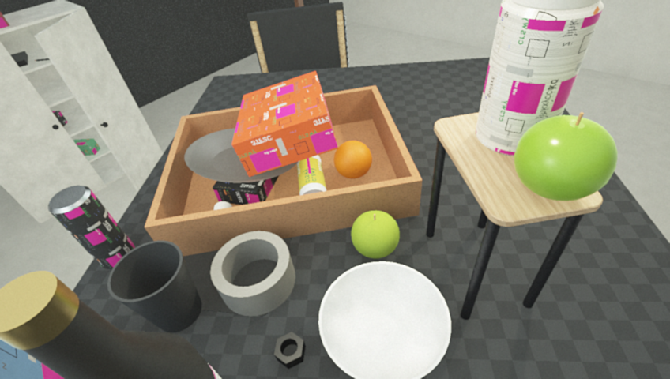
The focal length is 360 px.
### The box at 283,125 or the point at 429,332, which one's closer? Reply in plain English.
The closer one is the point at 429,332.

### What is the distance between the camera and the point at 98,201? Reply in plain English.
Somewhere near 49.7 centimeters.

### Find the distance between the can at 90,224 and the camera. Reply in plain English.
Its depth is about 48.6 centimeters.

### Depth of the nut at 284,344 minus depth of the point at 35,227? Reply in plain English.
Approximately -151.9 centimeters.

